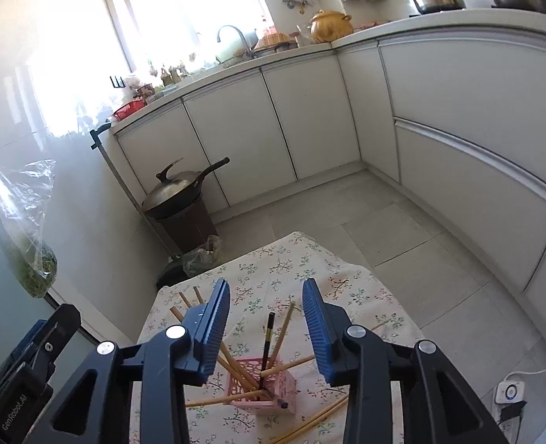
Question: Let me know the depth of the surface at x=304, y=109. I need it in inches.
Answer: 44.3

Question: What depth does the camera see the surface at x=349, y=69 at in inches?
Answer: 37.5

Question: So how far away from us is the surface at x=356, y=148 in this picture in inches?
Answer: 50.6

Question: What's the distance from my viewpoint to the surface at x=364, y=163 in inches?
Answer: 52.8

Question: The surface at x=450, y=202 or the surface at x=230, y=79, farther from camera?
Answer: surface at x=230, y=79

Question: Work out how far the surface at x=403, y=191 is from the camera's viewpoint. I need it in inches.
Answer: 40.9

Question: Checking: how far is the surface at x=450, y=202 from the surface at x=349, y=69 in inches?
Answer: 30.1

